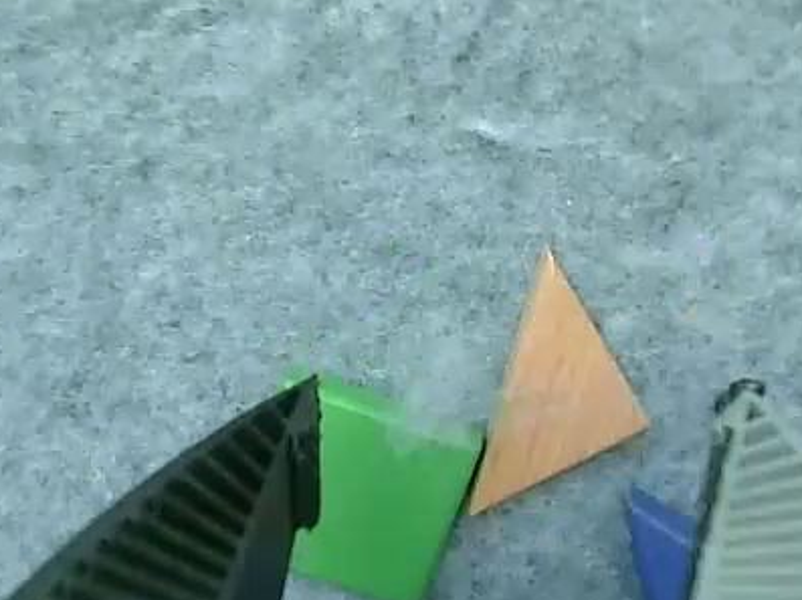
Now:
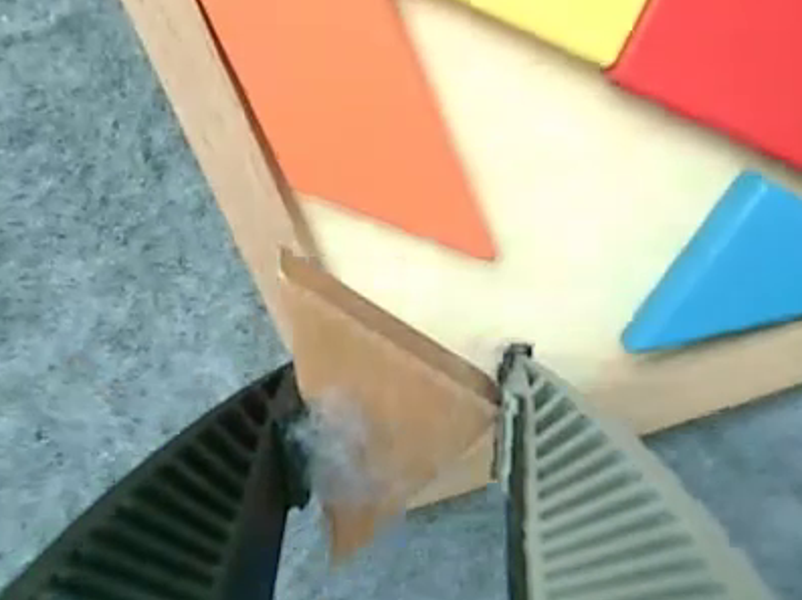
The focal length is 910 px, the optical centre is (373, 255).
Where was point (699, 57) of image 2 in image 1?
out of view
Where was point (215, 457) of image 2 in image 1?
on the gripper
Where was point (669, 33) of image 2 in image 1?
out of view
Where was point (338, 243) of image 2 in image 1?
out of view
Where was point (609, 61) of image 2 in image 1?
out of view
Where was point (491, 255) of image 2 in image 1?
out of view
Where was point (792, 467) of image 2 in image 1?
out of view
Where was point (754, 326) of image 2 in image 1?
out of view
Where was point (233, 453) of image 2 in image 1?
on the gripper
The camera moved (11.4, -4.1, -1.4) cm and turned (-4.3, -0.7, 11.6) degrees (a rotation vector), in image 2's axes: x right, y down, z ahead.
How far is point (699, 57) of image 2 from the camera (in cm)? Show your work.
In image 1: out of view, so can't triangulate
Depth: about 13.4 cm
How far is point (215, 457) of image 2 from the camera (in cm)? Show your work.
In image 1: it moves with the camera, so can't triangulate
Depth: about 10.8 cm
